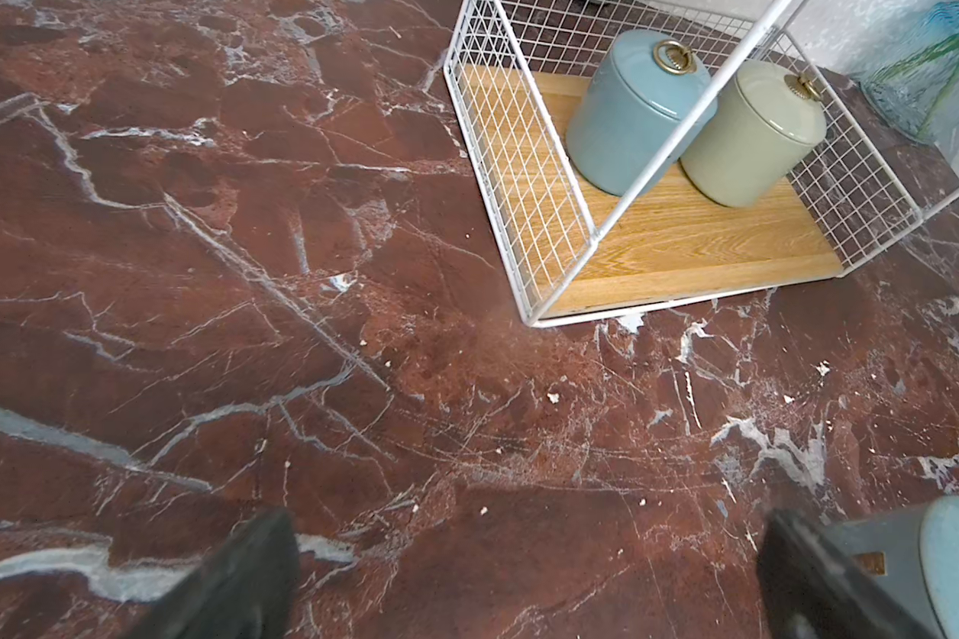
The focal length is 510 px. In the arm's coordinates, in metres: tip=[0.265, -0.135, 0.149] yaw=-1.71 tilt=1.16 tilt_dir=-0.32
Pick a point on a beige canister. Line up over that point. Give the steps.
Beige canister: pixel (754, 133)
Spot straight below the gripper: (386, 605)
Error right in the picture ≈ 0.188 m
Error up in the picture ≈ 0.246 m
Picture right, in the arm's axes = (cos(yaw), sin(yaw)) = (cos(-1.71), sin(-1.71)) = (-0.139, -0.990)
Picture up, in the arm's axes = (-sin(yaw), cos(yaw)) = (0.990, -0.139)
Move = error right × picture right + error up × picture up = 0.188 × (-0.139, -0.990) + 0.246 × (0.990, -0.139) = (0.217, -0.220) m
Target = tip + move = (0.265, -0.135) + (0.217, -0.220) = (0.482, -0.355) m
Length of the move = √(0.217² + (-0.220)²) = 0.309 m
Lined up before the move (within 0.02 m)? 0.309 ≥ 0.02, so no
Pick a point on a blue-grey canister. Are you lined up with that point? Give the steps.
Blue-grey canister: pixel (640, 109)
Spot straight below the gripper: (386, 605)
Error right in the picture ≈ 0.093 m
Error up in the picture ≈ 0.221 m
Picture right, in the arm's axes = (cos(yaw), sin(yaw)) = (cos(-1.71), sin(-1.71)) = (-0.139, -0.990)
Picture up, in the arm's axes = (-sin(yaw), cos(yaw)) = (0.990, -0.139)
Move = error right × picture right + error up × picture up = 0.093 × (-0.139, -0.990) + 0.221 × (0.990, -0.139) = (0.206, -0.123) m
Target = tip + move = (0.265, -0.135) + (0.206, -0.123) = (0.471, -0.258) m
Length of the move = √(0.206² + (-0.123)²) = 0.240 m
Lined up (within 0.02 m)? 0.240 ≥ 0.02, so no
